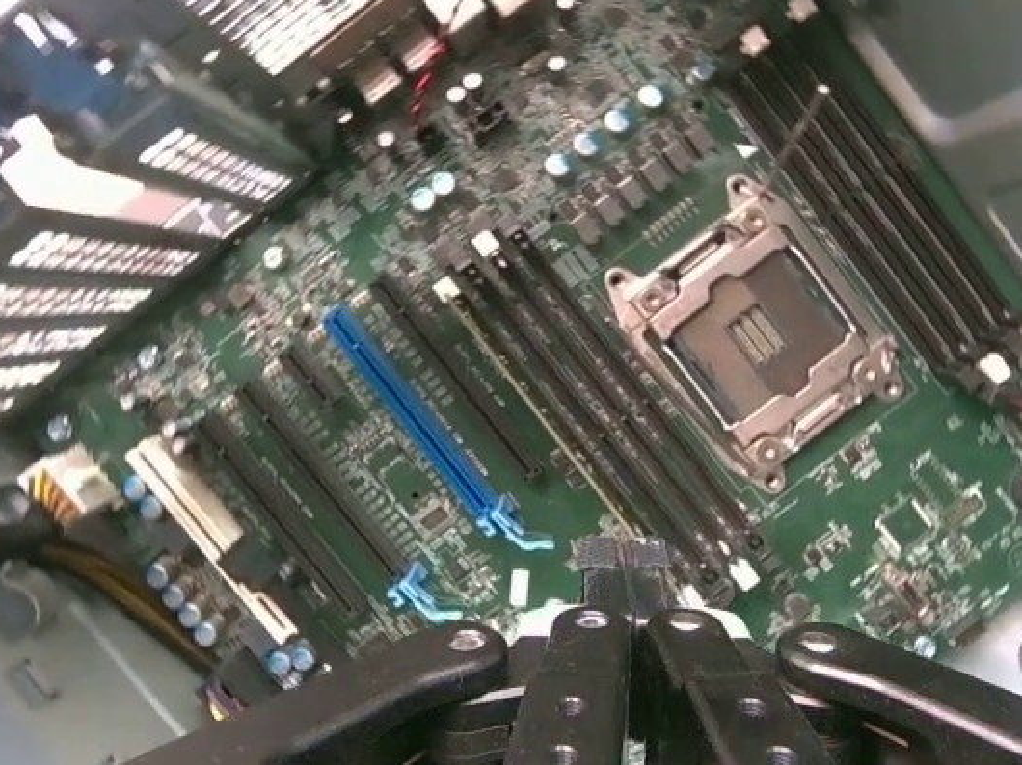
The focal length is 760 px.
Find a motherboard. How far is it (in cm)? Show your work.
Pixel: (633, 276)
Edges: (244, 646), (928, 154)
Size in pixels = sqrt((928 - 244)^2 + (646 - 154)^2) = 843 px
True size: about 31.4 cm
Distance = focal length * true size / size in pixels = 760 * 31.4 / 843 = 28.3 cm
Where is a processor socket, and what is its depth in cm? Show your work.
Pixel: (749, 324)
Edges: (687, 246), (830, 425)
Size in pixels = sqrt((830 - 687)^2 + (425 - 246)^2) = 229 px
True size: about 8.4 cm
Distance = focal length * true size / size in pixels = 760 * 8.4 / 229 = 27.9 cm
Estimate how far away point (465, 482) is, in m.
0.272
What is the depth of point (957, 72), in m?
0.246
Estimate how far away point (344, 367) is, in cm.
27.8
